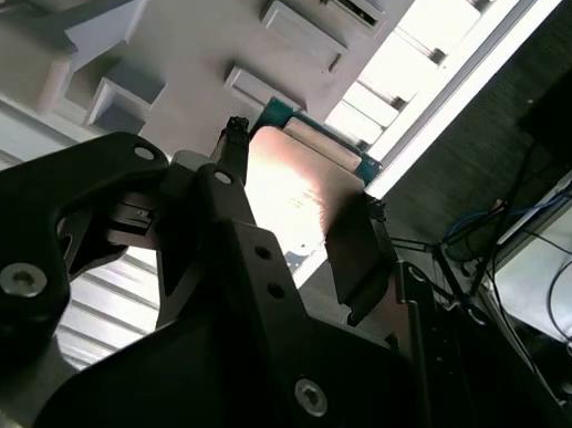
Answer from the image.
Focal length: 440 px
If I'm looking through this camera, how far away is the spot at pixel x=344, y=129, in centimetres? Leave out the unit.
33

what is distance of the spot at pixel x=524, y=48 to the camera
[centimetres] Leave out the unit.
111

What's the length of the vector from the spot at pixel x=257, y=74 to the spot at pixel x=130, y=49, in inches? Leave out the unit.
3

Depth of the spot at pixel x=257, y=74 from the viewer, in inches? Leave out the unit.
12

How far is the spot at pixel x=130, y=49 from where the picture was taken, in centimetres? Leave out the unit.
29

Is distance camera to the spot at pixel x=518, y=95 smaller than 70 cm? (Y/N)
N

